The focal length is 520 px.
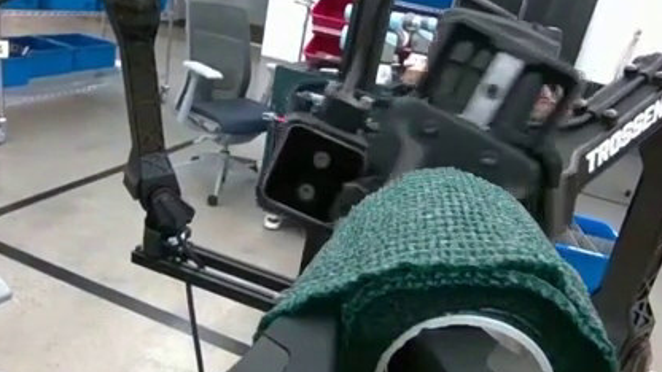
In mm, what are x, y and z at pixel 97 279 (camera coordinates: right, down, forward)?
(-967, 386, 2080)

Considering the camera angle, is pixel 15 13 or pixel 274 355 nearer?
pixel 274 355

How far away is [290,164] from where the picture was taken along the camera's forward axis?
0.24 m

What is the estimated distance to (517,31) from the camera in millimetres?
207

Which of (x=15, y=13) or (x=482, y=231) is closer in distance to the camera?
(x=482, y=231)

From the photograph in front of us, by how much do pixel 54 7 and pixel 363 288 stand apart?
12.704 ft

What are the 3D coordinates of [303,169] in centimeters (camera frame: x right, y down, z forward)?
(-1.3, -0.8, 24.3)

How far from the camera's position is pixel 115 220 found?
8.392ft

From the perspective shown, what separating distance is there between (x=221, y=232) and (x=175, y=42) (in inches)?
89.29

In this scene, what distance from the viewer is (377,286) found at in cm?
8.2

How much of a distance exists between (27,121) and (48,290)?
7.032ft

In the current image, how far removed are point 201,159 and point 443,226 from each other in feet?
11.37

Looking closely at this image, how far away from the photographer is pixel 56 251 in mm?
2192

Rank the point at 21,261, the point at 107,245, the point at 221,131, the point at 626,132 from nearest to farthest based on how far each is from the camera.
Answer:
the point at 626,132 → the point at 21,261 → the point at 107,245 → the point at 221,131

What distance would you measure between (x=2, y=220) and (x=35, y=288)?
62.8 centimetres

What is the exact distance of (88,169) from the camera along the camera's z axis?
3052 millimetres

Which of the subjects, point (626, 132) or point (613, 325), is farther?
point (613, 325)

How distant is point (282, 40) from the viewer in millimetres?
4558

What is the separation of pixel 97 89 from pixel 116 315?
3326 mm

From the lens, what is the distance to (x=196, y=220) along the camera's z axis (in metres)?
2.66

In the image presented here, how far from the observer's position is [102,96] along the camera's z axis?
450.7 cm

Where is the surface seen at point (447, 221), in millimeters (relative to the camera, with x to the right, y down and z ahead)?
(21, 6, 92)

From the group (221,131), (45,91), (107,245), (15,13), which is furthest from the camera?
(45,91)
